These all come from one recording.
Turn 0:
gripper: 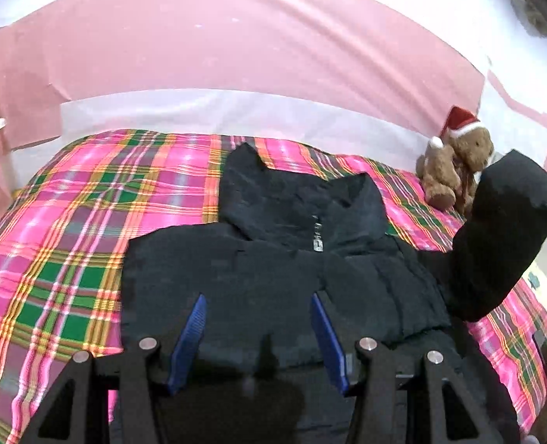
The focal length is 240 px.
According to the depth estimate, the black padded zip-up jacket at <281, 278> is 24.9 cm from the camera.
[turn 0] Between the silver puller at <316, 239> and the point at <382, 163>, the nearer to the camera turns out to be the silver puller at <316, 239>.
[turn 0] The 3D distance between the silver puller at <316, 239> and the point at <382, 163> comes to 69.1 cm.
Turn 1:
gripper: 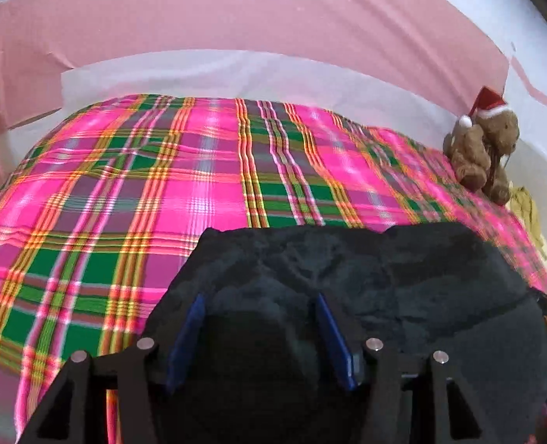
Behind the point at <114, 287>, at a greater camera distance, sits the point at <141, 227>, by 6.1 cm.
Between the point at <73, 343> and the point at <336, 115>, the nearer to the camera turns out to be the point at <73, 343>.
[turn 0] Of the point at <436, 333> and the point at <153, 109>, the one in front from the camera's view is the point at <436, 333>.
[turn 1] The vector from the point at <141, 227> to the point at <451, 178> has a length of 82.3 cm.
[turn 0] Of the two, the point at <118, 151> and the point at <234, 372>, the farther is the point at <118, 151>.
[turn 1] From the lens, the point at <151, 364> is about 6.0 cm away.
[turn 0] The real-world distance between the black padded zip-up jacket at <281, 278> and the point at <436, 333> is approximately 23.1 cm.
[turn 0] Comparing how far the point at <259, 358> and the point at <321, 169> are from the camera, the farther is the point at <321, 169>.
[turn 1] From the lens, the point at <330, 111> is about 67.5 cm away.
